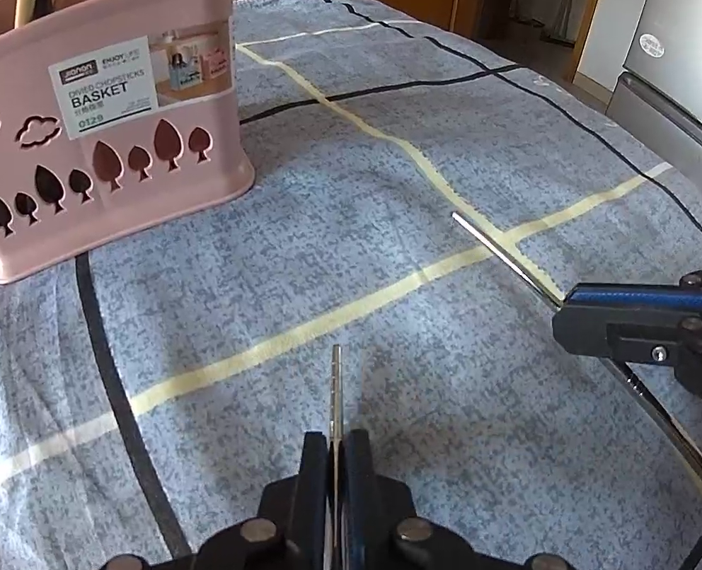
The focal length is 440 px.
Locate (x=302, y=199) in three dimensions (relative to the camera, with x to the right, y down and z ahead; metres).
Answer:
(-0.022, -0.039, 0.197)

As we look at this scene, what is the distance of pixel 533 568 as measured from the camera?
0.200 feet

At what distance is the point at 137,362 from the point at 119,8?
12.8 centimetres

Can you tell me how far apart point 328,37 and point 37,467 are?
397mm

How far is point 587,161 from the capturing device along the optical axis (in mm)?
247

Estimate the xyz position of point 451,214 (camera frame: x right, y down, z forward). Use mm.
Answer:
(47, -33, 197)

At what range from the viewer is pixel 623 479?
0.12 metres

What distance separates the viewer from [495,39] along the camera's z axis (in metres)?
2.71

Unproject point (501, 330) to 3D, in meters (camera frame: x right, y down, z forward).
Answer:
(0.057, 0.016, 0.157)

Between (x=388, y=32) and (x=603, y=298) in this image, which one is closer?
(x=603, y=298)

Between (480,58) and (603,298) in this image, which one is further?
(480,58)

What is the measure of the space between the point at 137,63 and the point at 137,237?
7.8cm

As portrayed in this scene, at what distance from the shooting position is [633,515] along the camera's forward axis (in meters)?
0.11

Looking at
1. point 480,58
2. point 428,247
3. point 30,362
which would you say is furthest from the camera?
point 480,58

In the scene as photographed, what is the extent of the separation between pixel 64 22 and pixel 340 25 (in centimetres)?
34.9

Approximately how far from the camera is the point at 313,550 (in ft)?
0.23

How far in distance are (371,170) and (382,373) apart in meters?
0.11

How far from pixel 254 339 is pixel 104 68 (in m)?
0.12

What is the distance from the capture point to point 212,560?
63 millimetres

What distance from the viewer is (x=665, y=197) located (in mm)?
235

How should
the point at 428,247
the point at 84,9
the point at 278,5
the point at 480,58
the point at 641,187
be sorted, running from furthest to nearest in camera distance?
the point at 278,5
the point at 480,58
the point at 641,187
the point at 428,247
the point at 84,9

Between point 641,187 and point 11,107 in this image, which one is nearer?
point 11,107

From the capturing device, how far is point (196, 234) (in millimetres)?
179
